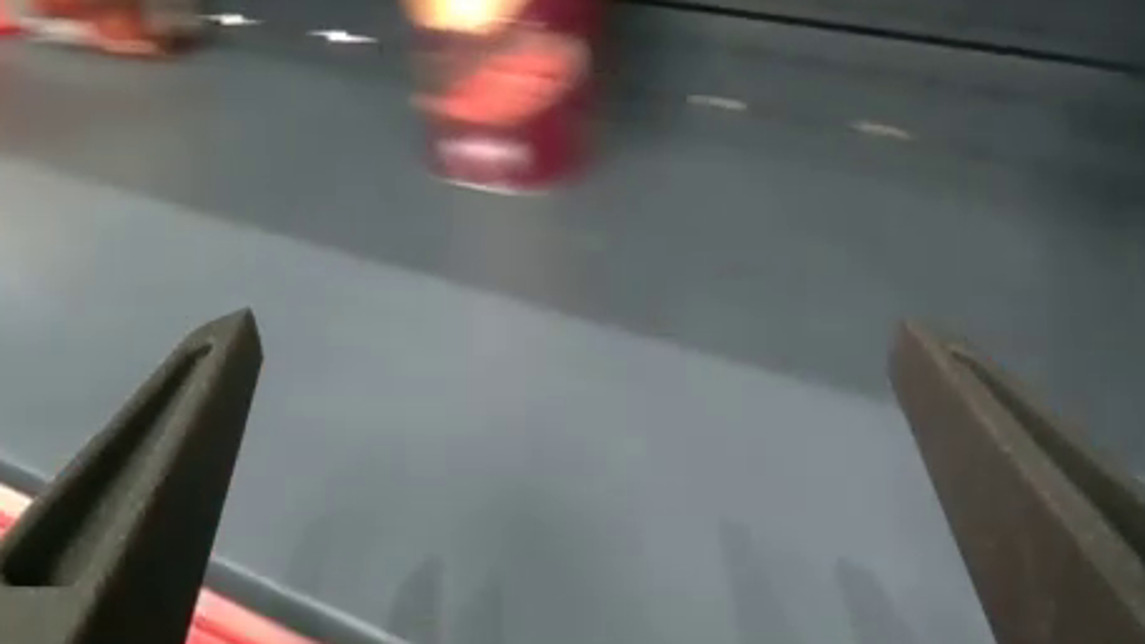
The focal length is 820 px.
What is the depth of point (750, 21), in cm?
41.7
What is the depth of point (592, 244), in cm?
33.8
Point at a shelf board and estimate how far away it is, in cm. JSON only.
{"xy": [554, 417], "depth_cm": 26.2}
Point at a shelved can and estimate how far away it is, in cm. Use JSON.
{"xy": [507, 53], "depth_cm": 33.2}
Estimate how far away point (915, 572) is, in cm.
21.8
